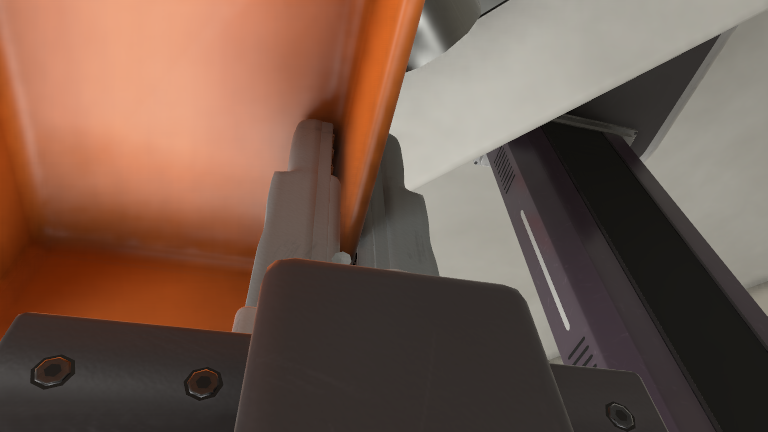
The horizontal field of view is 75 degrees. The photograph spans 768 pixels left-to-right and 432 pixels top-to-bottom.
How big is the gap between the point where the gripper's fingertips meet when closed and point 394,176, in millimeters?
30

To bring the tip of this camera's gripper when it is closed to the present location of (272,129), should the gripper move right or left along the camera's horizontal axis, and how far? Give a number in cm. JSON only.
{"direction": "left", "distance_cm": 2.0}

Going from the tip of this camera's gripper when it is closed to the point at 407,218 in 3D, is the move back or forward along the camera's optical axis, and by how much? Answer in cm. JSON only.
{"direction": "back", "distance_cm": 3.9}

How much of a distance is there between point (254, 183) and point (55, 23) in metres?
0.065

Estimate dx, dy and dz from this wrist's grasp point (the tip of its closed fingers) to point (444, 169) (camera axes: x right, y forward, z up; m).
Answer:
(0.049, 0.138, 0.011)

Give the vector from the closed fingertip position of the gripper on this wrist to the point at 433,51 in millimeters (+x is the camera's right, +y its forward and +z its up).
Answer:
(29, 5, 37)

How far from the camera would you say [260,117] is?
145 mm

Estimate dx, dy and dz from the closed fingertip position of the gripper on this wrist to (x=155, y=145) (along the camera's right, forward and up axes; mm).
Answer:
(-55, -8, 5)

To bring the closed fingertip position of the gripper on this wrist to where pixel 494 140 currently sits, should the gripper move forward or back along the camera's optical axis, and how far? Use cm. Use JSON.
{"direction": "forward", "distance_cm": 12.6}

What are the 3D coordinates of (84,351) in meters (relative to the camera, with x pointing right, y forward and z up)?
(-0.038, 0.065, -0.017)

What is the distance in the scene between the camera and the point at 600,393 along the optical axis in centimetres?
7.9

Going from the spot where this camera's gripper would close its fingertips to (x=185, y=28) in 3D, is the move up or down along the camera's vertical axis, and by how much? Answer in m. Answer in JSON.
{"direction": "up", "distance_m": 0.032}

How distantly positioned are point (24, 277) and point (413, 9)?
0.485 feet

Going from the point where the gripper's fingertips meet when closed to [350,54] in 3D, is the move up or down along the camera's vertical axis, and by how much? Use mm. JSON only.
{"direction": "up", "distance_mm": 27}

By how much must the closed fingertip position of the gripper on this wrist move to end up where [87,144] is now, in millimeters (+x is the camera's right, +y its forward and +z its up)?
(-74, -9, 5)

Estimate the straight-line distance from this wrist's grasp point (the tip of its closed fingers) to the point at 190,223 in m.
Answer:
0.056

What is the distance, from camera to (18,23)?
126mm

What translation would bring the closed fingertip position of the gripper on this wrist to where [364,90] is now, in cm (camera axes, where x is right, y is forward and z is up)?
(0.9, -4.9, 1.1)

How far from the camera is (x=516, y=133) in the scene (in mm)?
282
